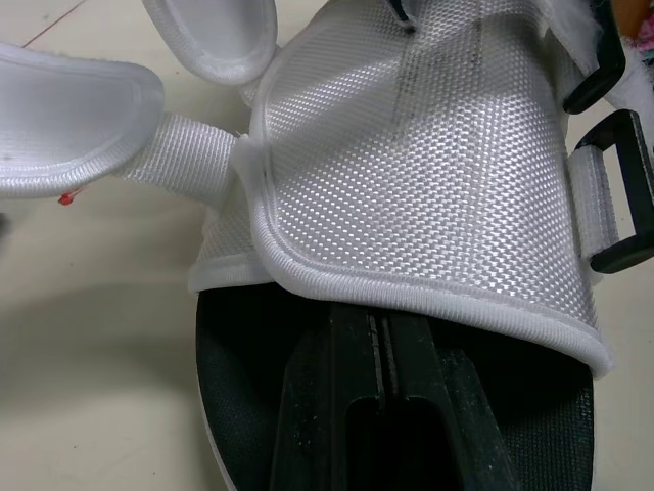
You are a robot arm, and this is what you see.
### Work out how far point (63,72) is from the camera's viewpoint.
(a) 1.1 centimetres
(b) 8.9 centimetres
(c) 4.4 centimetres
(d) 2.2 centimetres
(b)

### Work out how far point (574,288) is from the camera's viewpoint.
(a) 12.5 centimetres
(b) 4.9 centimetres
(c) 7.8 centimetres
(c)

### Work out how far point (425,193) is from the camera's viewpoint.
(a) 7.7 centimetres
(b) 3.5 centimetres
(a)

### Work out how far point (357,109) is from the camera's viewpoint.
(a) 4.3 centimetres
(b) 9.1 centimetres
(b)

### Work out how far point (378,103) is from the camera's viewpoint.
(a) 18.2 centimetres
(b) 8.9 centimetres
(b)

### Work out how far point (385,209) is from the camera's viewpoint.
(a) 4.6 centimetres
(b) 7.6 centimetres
(b)

